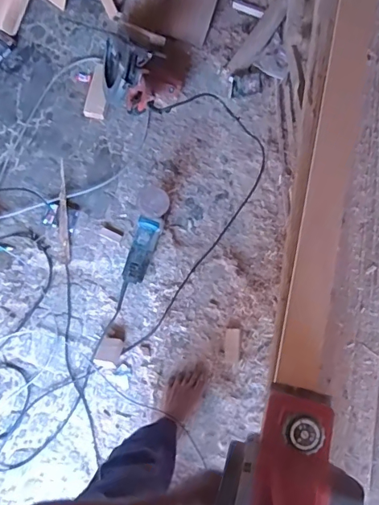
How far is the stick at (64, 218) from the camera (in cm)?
133.9
